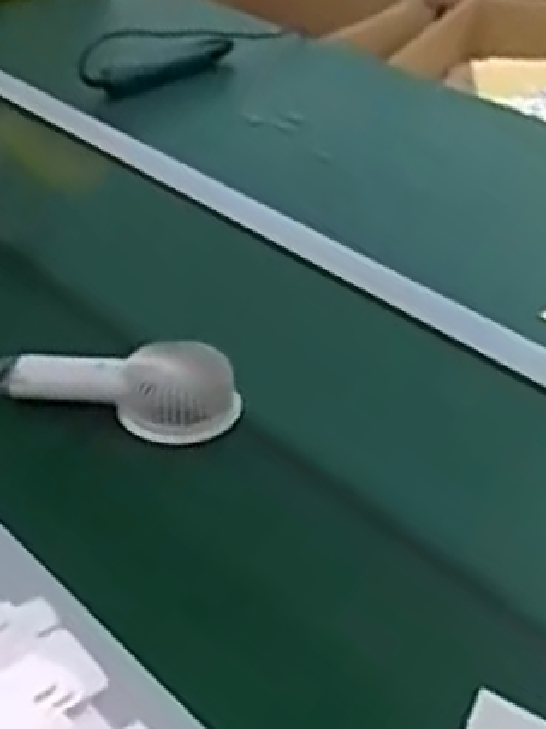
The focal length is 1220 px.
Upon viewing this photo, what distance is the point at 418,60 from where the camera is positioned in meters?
1.98

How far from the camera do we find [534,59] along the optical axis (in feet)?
6.39

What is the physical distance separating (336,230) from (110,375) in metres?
0.29

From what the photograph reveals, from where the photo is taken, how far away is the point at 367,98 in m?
1.38

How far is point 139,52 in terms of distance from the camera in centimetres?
134.8

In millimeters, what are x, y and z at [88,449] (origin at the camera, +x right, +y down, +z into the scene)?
(-139, 64, 905)

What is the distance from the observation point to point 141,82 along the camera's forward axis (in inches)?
53.37

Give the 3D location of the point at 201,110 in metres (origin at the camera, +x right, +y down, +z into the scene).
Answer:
(-0.079, -0.272, 1.311)

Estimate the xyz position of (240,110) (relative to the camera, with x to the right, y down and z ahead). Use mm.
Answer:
(-37, -274, 1323)

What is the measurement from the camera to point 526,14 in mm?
1979

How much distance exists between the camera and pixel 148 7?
1.82 metres

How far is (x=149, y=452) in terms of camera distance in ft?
2.97

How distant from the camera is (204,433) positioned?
873 millimetres
